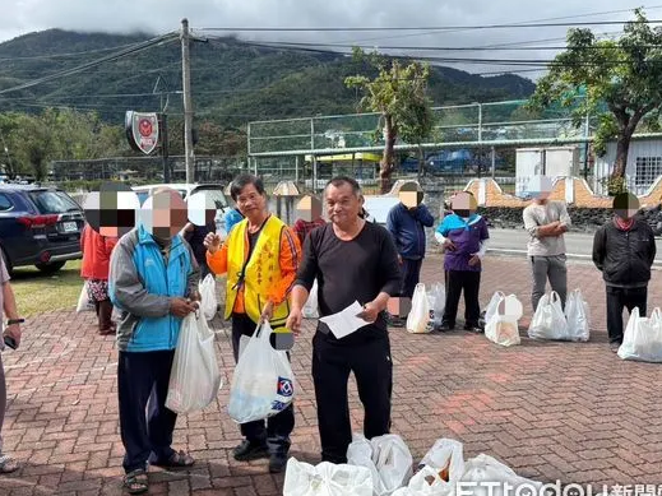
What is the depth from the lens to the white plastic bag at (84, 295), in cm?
758.4
